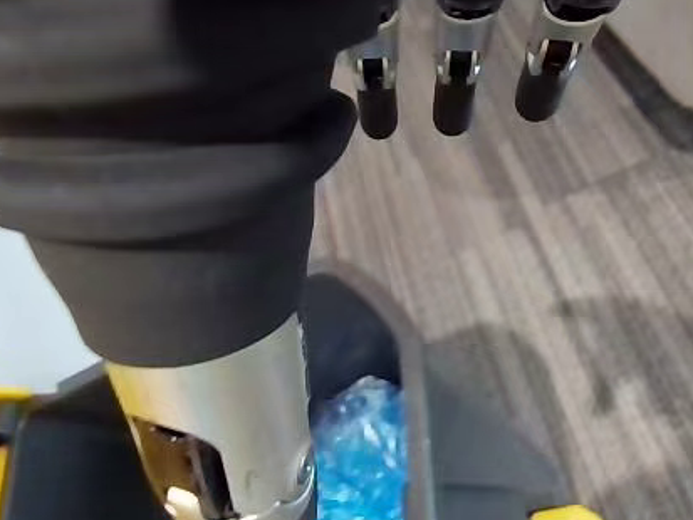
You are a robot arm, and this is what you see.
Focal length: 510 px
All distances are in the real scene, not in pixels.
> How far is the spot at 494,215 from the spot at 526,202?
Straight line: 2 inches.
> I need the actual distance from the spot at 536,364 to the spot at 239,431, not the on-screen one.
Roughly 22 inches in a straight line.
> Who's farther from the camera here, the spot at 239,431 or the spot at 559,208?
The spot at 559,208, it's more distant.
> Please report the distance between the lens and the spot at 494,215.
Close to 27 inches.
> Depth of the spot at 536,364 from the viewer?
22 inches or so.
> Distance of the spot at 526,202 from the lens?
Roughly 26 inches.
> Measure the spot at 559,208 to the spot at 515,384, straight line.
They're about 9 inches apart.
